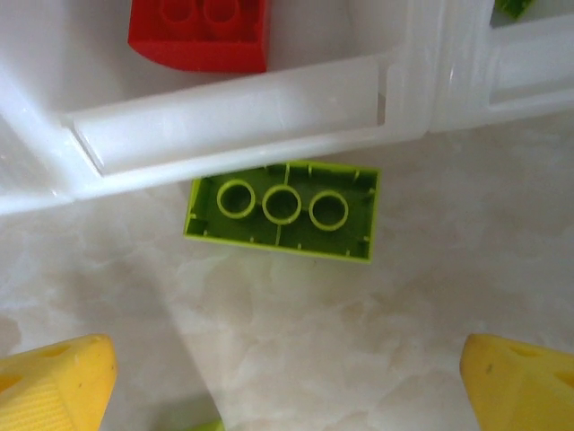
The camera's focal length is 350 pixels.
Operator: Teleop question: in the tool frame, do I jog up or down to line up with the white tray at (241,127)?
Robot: To aim directly at the white tray at (241,127), the end effector must shift, in its own frame, up.
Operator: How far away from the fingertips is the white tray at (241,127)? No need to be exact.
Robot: The separation between the fingertips and the white tray at (241,127) measures 7cm.
